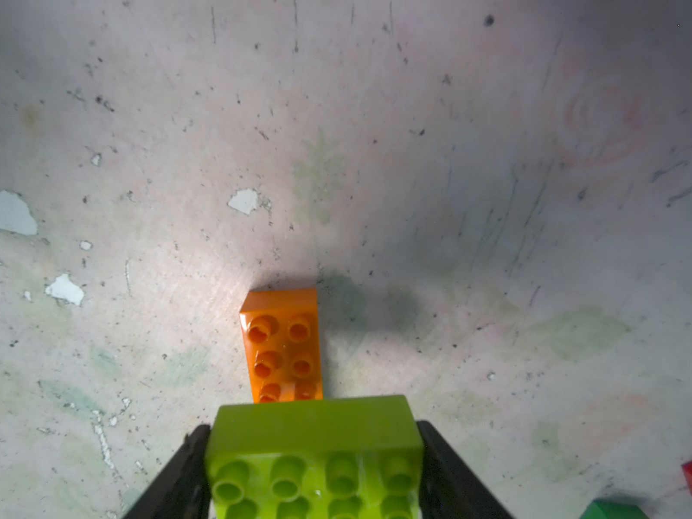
Q1. Along the gripper's pointing direction, would the orange brick near column 277, row 316 lie beyond a 1.1cm advance?
A1. Yes.

Q2. Can you see if the orange brick near column 277, row 316 is left of the fingertips?
A2. Yes.

Q3. How far are the pincers' tips from the green brick near column 306, row 458?
A3. 2.6cm.

